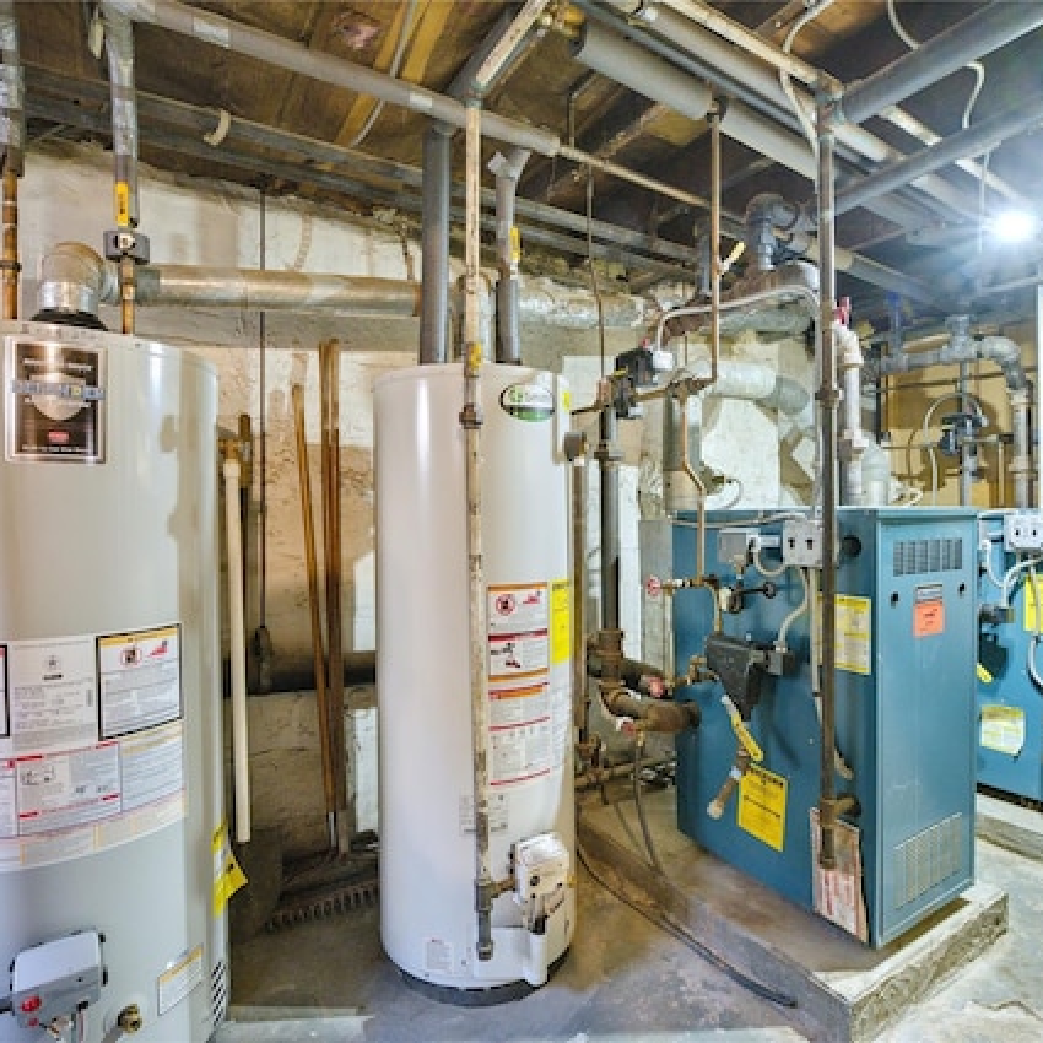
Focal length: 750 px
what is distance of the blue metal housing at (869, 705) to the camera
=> From the lens, the blue metal housing at (869, 705) is about 160.9 cm away.
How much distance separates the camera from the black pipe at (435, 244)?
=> Looking through the camera, the black pipe at (435, 244) is about 192.4 cm away.
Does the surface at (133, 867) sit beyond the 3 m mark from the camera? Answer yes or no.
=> no
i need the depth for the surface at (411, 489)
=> In camera coordinates, the surface at (411, 489) has a depth of 166.1 cm.
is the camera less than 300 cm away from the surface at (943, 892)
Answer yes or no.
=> yes
